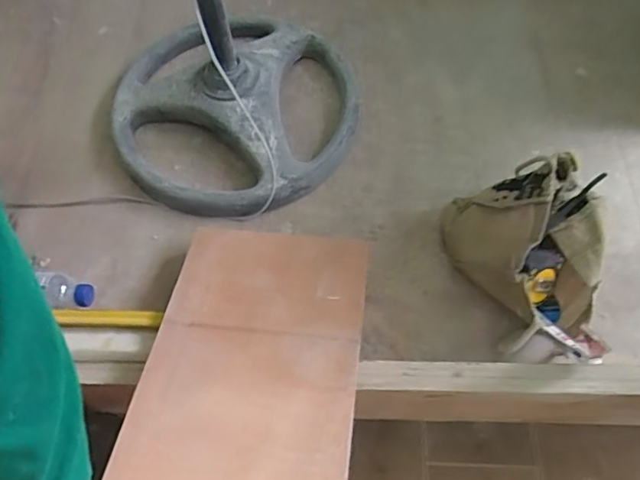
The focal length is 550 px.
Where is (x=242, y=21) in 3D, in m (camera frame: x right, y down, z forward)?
(-0.142, -0.401, 1.010)

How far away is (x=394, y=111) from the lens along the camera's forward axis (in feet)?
3.02

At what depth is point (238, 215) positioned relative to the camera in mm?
831

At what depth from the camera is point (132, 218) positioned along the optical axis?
2.753 feet

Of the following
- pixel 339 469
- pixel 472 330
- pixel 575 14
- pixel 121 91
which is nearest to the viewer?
pixel 339 469

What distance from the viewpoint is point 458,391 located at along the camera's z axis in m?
0.67

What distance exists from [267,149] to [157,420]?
403 millimetres

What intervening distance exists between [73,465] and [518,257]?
0.52 m

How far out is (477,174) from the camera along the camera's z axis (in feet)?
2.81

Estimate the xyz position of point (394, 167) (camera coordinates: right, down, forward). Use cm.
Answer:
(12.0, -11.7, 87.8)

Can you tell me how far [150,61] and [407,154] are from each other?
1.617 ft

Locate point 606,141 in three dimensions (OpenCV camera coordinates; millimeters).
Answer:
(456, -156, 873)

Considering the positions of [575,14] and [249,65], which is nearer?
[249,65]

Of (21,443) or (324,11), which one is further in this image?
(324,11)

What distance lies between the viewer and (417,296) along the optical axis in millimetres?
766

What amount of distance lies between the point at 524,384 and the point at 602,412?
18.1cm

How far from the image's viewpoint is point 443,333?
736 millimetres

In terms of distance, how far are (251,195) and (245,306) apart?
0.19 meters

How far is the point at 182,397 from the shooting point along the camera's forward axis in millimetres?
616

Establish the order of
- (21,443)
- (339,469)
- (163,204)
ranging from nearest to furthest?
(21,443) < (339,469) < (163,204)

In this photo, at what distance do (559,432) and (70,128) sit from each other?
3.417 feet

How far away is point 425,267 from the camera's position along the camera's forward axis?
78.7 centimetres

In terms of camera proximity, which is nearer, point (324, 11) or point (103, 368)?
point (103, 368)
